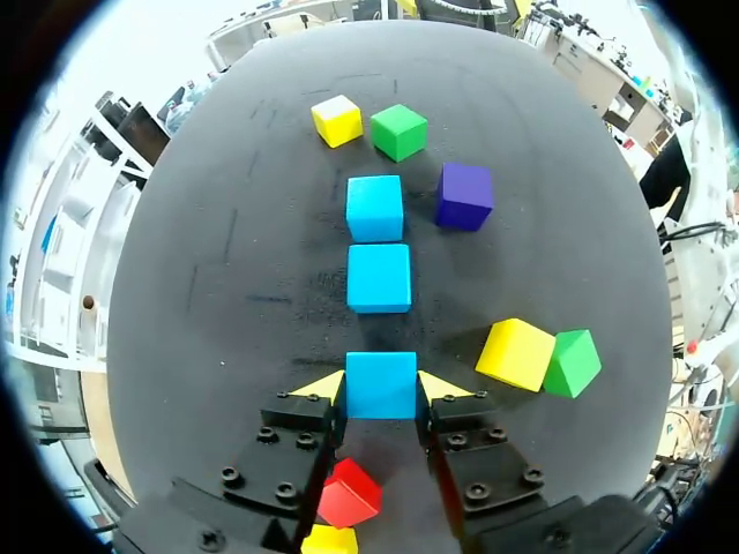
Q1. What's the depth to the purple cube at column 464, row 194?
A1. 0.126m.

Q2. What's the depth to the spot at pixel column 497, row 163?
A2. 0.168m.

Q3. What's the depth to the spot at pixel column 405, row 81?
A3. 0.206m.

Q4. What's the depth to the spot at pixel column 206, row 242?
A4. 0.161m.

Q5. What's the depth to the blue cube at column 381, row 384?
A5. 0.100m.

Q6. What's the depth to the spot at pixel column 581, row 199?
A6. 0.158m.

